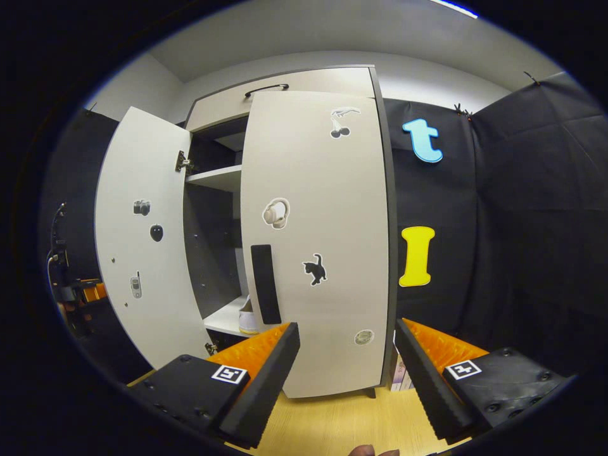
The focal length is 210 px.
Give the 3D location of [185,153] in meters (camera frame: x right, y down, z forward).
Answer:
(-0.334, -0.225, 0.451)

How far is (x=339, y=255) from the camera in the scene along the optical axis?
35.8cm

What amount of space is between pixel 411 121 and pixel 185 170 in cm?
106.2

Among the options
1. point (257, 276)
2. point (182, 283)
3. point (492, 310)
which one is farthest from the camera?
point (492, 310)

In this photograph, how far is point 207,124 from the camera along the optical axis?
1.468 ft

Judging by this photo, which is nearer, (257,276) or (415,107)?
(257,276)

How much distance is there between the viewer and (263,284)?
1.133ft

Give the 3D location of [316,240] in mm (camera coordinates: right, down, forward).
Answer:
(23, 26, 357)

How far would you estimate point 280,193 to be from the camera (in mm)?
355

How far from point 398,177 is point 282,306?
80.3 cm

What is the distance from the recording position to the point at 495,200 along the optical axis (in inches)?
24.85

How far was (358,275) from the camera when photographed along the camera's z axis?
0.36 metres

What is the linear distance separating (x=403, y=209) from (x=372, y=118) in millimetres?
593

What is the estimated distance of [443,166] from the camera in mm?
807

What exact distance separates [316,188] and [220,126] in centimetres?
37.4

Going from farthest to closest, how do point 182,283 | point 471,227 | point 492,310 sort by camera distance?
point 471,227 → point 492,310 → point 182,283

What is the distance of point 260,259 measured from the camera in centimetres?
34.6

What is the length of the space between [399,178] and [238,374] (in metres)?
0.96

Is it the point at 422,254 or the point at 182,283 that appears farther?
the point at 422,254

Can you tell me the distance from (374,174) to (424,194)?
2.072ft

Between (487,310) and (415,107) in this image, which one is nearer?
(487,310)

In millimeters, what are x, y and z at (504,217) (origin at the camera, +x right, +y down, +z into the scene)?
(879, -64, 573)

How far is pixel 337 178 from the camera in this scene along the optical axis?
0.36 m
